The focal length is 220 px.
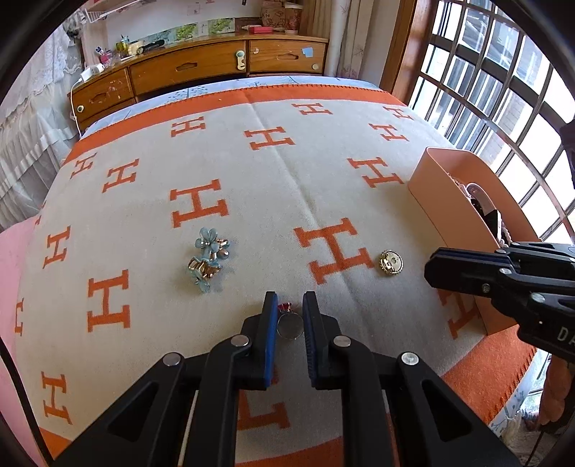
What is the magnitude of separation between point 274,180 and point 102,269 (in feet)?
0.54

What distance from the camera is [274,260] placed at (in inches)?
5.71

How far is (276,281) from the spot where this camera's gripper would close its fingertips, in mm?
14

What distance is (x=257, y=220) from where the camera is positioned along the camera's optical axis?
16.1 centimetres

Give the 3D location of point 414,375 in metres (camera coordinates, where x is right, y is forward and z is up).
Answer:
(0.041, 0.053, -0.042)

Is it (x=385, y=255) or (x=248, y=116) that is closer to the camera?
(x=385, y=255)

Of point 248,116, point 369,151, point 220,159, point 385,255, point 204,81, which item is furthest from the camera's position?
point 204,81

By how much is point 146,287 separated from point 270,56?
0.95 m

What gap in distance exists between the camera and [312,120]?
25.2cm

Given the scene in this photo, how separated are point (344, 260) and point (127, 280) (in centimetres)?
15.6

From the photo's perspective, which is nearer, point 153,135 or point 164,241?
point 164,241

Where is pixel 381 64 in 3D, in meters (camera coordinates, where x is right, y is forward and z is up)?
(0.376, 0.598, 0.712)

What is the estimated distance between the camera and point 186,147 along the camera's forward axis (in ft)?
0.69

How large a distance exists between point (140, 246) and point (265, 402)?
0.14 m

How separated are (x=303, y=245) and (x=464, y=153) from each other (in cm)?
23.2

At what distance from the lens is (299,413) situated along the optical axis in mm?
96

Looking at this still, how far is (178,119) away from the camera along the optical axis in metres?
0.25

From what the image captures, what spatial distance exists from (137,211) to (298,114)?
227 millimetres

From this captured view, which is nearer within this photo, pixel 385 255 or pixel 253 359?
pixel 253 359

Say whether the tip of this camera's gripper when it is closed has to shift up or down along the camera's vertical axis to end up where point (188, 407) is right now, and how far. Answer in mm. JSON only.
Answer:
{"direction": "down", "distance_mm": 21}

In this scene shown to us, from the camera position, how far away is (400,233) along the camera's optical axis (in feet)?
0.54

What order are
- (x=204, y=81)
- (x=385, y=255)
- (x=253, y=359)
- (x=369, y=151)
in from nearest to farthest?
(x=253, y=359), (x=385, y=255), (x=369, y=151), (x=204, y=81)

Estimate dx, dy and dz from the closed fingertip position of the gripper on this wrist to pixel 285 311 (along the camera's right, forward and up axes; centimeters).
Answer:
(0.0, -0.3, -0.6)

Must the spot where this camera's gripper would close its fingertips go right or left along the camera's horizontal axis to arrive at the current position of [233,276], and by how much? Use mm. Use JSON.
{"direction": "left", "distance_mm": 33}

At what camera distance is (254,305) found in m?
0.13

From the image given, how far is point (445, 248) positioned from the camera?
108mm

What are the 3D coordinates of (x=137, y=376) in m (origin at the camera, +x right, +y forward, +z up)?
(-0.093, 0.096, -0.083)
